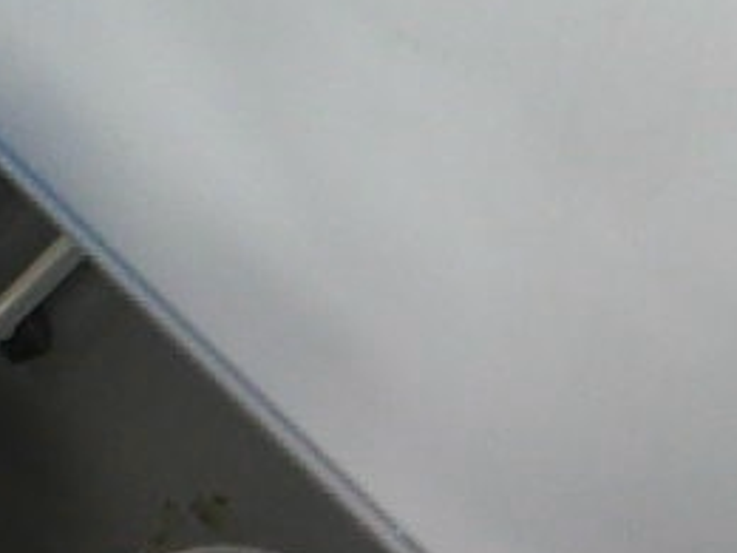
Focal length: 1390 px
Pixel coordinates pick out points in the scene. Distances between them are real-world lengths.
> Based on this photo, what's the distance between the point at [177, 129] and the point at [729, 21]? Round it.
Roughly 23 cm in a straight line.
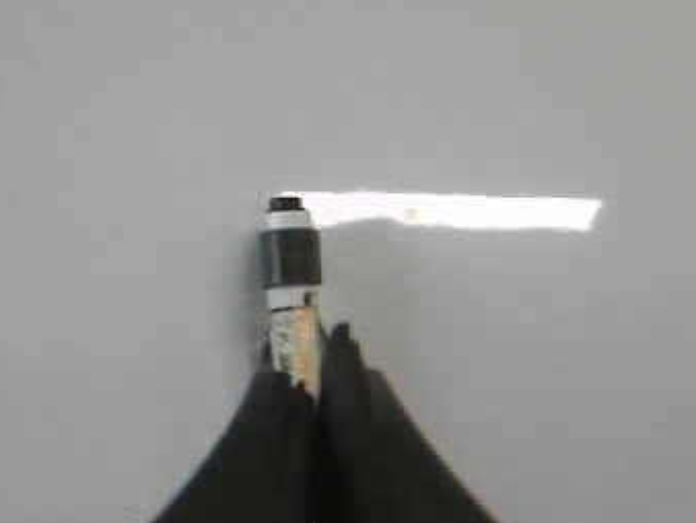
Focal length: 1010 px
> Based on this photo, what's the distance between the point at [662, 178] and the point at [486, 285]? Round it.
Roughly 9 cm in a straight line.
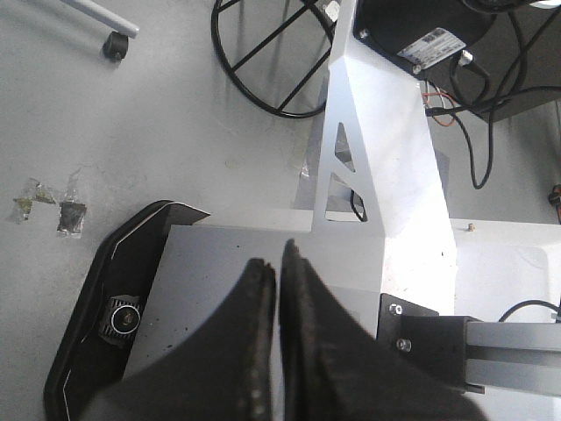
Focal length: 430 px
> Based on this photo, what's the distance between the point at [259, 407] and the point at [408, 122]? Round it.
Roughly 43 cm in a straight line.
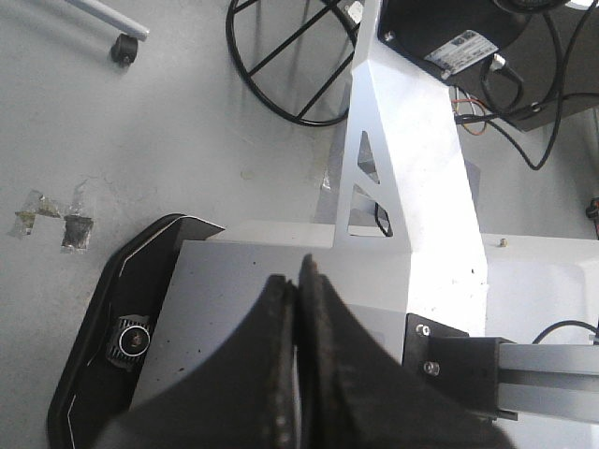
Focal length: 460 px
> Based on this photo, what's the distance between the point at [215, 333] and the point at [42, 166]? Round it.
Roughly 53 cm in a straight line.
